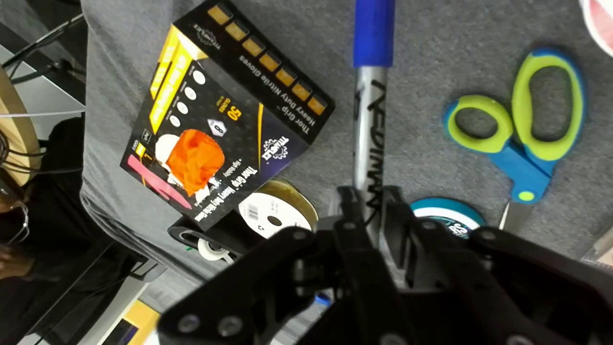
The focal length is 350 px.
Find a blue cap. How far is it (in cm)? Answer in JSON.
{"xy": [373, 35], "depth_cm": 14.2}
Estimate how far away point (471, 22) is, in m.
0.222
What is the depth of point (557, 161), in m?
0.253
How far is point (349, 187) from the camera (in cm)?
16.6
